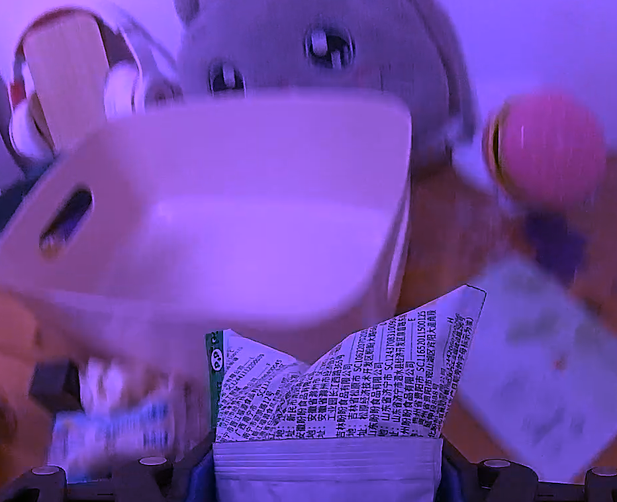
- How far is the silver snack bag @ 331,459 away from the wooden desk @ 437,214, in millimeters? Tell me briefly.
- Around 332 millimeters, point to point.
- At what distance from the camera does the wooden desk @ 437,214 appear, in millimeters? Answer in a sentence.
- The wooden desk @ 437,214 sits about 402 millimeters away.
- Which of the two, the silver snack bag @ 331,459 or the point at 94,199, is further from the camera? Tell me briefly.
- Farther: the point at 94,199
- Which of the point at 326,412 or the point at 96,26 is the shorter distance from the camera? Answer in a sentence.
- That would be the point at 326,412.
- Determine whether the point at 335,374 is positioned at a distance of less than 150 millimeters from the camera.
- Yep.
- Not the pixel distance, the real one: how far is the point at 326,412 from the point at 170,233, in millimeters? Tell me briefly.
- Around 382 millimeters, point to point.
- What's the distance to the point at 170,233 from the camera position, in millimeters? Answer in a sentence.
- That's 454 millimeters.
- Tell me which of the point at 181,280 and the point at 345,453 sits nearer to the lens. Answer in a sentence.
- The point at 345,453 is closest.
